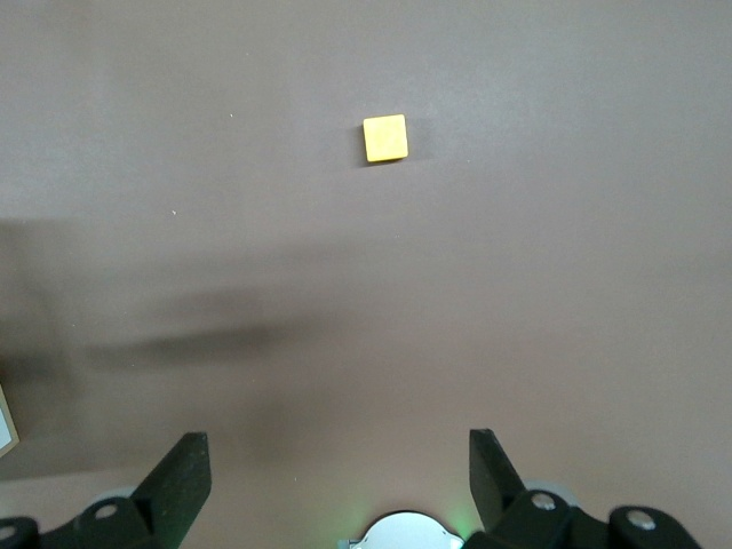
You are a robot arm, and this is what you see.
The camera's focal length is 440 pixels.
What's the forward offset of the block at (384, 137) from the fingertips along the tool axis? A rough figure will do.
Roughly 0.39 meters ahead of the tips.
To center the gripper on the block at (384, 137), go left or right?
That's right.
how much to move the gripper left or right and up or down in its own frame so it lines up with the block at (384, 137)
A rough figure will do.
Move 0.03 meters to the right and 0.18 meters up.
